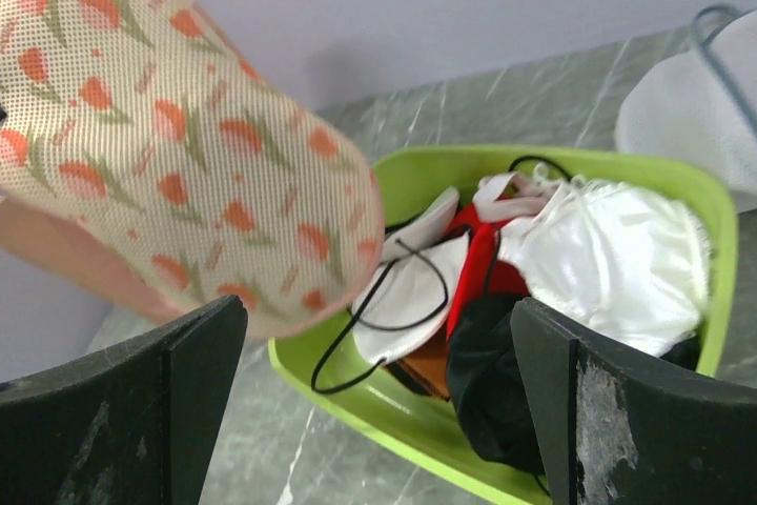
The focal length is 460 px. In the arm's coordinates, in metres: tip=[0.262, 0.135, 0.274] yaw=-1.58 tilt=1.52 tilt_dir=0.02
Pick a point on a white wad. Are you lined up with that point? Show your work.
White wad: at (614, 253)
Going straight down, the gripper lands at: (552, 469)
Offset right in the picture ≈ 0.086 m
Offset up in the picture ≈ 0.135 m
Picture right, in the arm's axes = (cos(yaw), sin(yaw)) = (cos(-1.58), sin(-1.58)) = (-0.009, -1.000)
Picture up, in the arm's axes = (-sin(yaw), cos(yaw)) = (1.000, -0.009)
Move = offset right × picture right + offset up × picture up = 0.086 × (-0.009, -1.000) + 0.135 × (1.000, -0.009) = (0.134, -0.087) m
Goal = tip + move = (0.262, 0.135) + (0.134, -0.087) = (0.396, 0.048) m
Length of the move = √(0.134² + (-0.087)²) = 0.160 m
Lined up (within 0.02 m)? 0.160 ≥ 0.02, so no
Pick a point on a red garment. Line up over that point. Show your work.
Red garment: at (483, 262)
Going straight down, the gripper lands at: (552, 469)
Offset right in the picture ≈ -0.004 m
Offset up in the picture ≈ 0.122 m
Picture right, in the arm's axes = (cos(yaw), sin(yaw)) = (cos(-1.58), sin(-1.58)) = (-0.009, -1.000)
Picture up, in the arm's axes = (-sin(yaw), cos(yaw)) = (1.000, -0.009)
Move = offset right × picture right + offset up × picture up = -0.004 × (-0.009, -1.000) + 0.122 × (1.000, -0.009) = (0.122, 0.003) m
Goal = tip + move = (0.262, 0.135) + (0.122, 0.003) = (0.384, 0.138) m
Length of the move = √(0.122² + 0.003²) = 0.122 m
Lined up before the move (within 0.02 m)? 0.122 ≥ 0.02, so no
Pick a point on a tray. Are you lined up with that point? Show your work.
Tray: at (404, 409)
Going straight down, the gripper lands at: (552, 469)
Offset right in the picture ≈ -0.121 m
Offset up in the picture ≈ 0.061 m
Picture right, in the arm's axes = (cos(yaw), sin(yaw)) = (cos(-1.58), sin(-1.58)) = (-0.009, -1.000)
Picture up, in the arm's axes = (-sin(yaw), cos(yaw)) = (1.000, -0.009)
Move = offset right × picture right + offset up × picture up = -0.121 × (-0.009, -1.000) + 0.061 × (1.000, -0.009) = (0.062, 0.120) m
Goal = tip + move = (0.262, 0.135) + (0.062, 0.120) = (0.324, 0.255) m
Length of the move = √(0.062² + 0.120²) = 0.135 m
Lined up (within 0.02 m)? 0.135 ≥ 0.02, so no
